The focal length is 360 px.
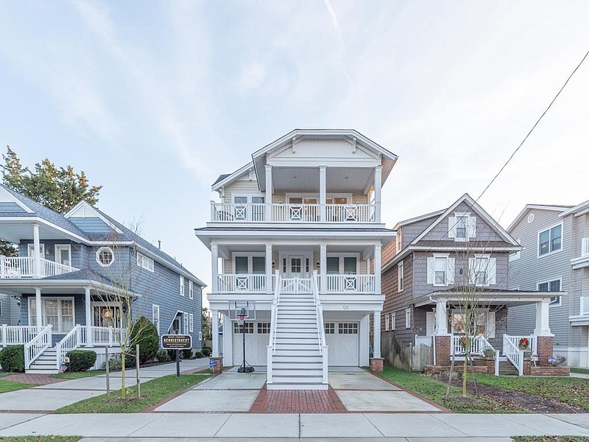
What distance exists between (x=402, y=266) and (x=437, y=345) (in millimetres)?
5641

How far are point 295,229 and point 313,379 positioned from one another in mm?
6208

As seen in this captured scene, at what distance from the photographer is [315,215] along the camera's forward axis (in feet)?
52.6

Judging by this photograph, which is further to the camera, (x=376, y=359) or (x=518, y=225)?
(x=518, y=225)

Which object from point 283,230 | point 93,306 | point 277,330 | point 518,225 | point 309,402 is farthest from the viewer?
point 518,225

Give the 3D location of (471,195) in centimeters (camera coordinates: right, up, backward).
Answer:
(860, 123, -1758)

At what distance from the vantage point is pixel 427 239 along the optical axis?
17328mm

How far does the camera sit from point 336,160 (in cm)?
1529

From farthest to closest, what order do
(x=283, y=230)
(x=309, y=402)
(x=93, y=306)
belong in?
1. (x=93, y=306)
2. (x=283, y=230)
3. (x=309, y=402)

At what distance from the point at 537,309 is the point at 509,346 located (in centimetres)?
204

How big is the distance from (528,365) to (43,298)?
2143 centimetres

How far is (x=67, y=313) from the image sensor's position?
1742 centimetres

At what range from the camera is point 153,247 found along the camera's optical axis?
22938mm

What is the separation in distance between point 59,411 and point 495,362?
46.2ft

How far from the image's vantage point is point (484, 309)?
13602mm

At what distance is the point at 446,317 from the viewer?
48.0 ft

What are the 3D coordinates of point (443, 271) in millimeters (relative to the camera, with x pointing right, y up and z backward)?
(7066, -2390, -17156)

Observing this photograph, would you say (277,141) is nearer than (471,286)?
No

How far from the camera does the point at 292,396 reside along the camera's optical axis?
9.05 meters

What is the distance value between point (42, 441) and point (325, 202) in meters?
13.3

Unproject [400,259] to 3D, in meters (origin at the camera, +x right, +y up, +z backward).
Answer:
(5.55, -2.02, -18.89)

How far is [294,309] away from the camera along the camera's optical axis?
45.1ft

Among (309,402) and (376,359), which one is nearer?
(309,402)
